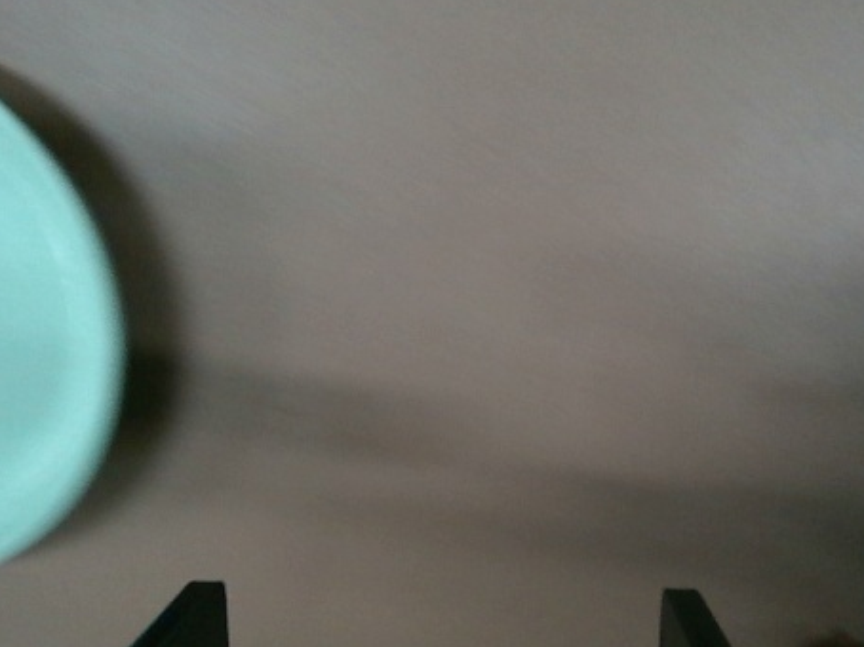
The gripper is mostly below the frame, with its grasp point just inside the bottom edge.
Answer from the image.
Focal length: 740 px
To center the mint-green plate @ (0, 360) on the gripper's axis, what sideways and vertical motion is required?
It's 17.0 cm to the left and 4.9 cm up.
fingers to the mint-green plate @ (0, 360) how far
20.7 cm away.
